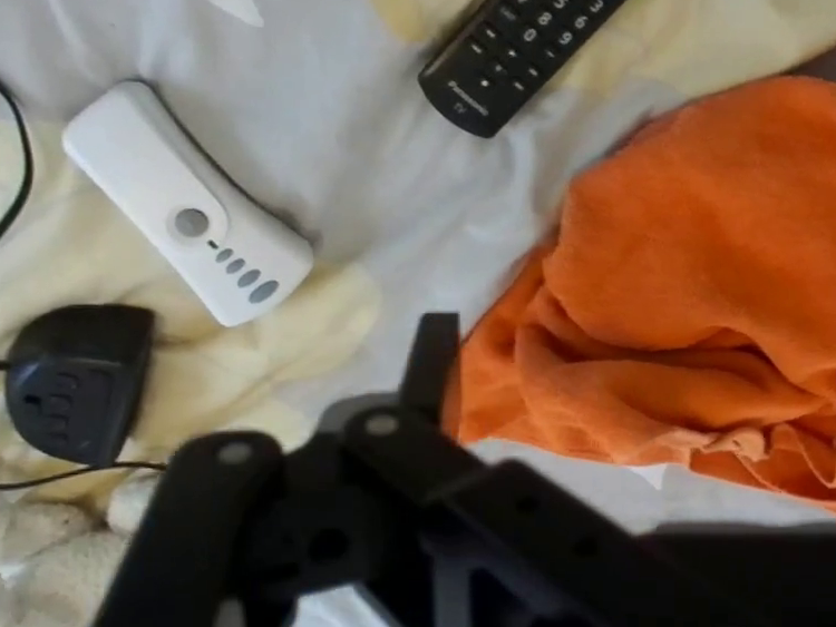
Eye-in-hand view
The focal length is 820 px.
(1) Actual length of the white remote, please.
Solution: About 13.1 centimetres.
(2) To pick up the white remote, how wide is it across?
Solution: About 4.8 centimetres.
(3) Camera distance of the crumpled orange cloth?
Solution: About 41.1 centimetres.
